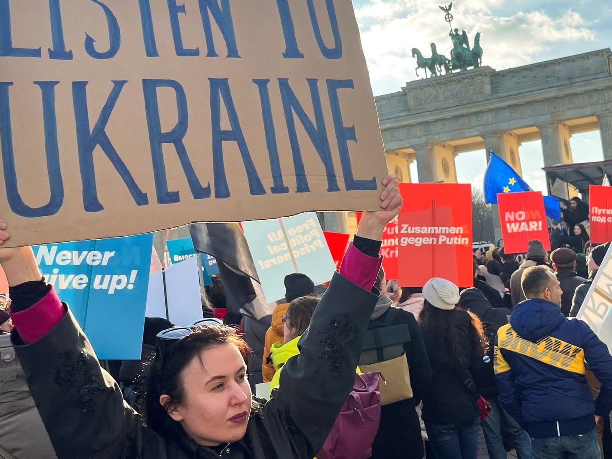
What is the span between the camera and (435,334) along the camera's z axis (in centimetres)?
449

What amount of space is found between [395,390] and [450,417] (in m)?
0.80

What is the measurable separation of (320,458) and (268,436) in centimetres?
163

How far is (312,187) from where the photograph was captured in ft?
6.22

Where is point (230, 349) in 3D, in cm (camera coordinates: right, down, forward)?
(-19, 31, 178)

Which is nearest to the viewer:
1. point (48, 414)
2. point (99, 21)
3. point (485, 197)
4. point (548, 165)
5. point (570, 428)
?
point (48, 414)

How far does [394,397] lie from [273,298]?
1.98 m

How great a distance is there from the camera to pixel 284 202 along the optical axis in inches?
73.3

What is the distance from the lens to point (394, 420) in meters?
3.96

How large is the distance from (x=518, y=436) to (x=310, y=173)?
375 cm

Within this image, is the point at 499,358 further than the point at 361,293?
Yes

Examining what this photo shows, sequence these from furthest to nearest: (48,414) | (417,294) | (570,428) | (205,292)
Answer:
(205,292) > (417,294) > (570,428) > (48,414)

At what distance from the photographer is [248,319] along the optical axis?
5497mm

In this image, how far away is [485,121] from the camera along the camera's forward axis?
4522 centimetres

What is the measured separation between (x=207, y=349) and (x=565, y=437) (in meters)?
2.66

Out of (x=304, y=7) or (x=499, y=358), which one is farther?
(x=499, y=358)

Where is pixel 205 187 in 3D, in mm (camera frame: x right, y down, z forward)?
(-261, -110, 1820)

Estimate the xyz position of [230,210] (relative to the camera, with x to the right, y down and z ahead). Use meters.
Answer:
(-0.20, -0.05, 1.82)

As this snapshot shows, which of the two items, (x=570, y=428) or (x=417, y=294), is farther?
(x=417, y=294)

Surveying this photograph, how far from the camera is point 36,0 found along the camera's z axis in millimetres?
1793

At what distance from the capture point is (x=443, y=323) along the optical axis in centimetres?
448

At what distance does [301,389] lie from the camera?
1688 mm

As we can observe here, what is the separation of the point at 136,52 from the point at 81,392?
2.92 ft
